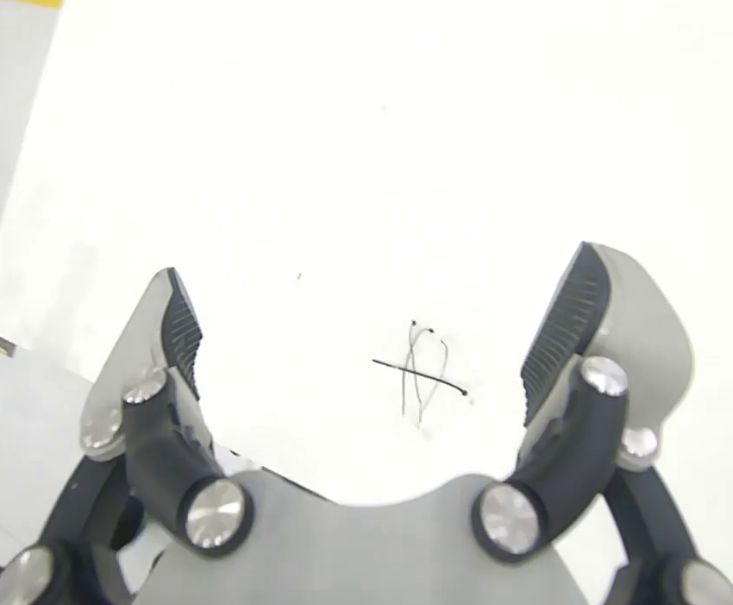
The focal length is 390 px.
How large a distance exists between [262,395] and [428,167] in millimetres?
308

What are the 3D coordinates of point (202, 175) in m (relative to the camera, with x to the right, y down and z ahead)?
(-0.204, -0.160, 0.454)

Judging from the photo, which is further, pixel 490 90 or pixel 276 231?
pixel 276 231

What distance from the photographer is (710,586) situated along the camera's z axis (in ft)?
0.224

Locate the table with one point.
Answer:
(555, 103)

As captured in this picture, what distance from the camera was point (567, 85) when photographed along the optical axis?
33.7cm

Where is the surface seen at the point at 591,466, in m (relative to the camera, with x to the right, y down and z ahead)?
(0.038, 0.027, 0.070)

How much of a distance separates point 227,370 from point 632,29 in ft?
1.771

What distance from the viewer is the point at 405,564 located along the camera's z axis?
0.060 meters

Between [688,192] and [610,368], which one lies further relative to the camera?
[688,192]

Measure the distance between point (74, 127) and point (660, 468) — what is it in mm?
775

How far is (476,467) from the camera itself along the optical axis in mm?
390

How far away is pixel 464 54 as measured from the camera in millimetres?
359

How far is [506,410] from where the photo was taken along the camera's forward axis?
1.238ft

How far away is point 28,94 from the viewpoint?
4.663 feet

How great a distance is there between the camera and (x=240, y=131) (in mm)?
436

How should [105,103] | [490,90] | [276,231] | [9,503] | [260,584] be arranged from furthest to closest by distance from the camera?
[9,503] > [105,103] > [276,231] > [490,90] > [260,584]

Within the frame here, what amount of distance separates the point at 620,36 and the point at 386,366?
1.264 ft
